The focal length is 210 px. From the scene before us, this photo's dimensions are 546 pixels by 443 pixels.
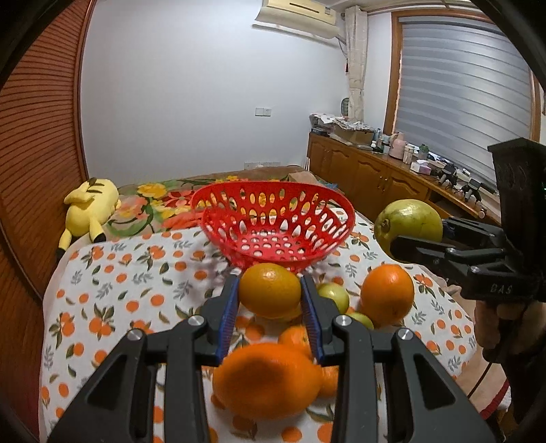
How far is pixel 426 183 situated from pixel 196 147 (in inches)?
79.71

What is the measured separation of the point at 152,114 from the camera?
5.057ft

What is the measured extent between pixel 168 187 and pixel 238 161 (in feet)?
3.64

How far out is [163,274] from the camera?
0.969 feet

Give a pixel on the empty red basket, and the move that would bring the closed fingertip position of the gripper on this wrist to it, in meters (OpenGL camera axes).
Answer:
(273, 225), offset (0.005, 0.037, -0.292)

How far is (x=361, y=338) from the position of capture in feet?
0.22

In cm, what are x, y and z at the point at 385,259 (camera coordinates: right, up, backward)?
(23.3, -6.7, -37.8)

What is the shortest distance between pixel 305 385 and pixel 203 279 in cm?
22.2

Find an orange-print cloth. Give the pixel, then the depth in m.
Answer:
[136,293], 0.253 m

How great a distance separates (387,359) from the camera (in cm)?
6.2

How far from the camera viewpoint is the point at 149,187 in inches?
46.27

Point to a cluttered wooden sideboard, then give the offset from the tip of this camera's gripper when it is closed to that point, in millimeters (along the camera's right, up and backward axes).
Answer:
(393, 170), offset (913, 452, -1211)

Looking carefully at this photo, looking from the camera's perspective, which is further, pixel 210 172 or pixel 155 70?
pixel 210 172

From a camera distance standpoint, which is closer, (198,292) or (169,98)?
(198,292)

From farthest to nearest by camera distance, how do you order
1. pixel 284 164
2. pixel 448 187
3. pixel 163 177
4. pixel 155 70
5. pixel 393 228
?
pixel 284 164, pixel 163 177, pixel 155 70, pixel 448 187, pixel 393 228

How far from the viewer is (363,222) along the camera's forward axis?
0.49 meters

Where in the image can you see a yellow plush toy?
(90, 207)

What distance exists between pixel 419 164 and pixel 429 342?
55.87 inches

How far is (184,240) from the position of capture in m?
0.37

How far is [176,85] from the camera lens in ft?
4.87

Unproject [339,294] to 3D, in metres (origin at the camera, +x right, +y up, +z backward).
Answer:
(0.085, -0.085, -0.242)
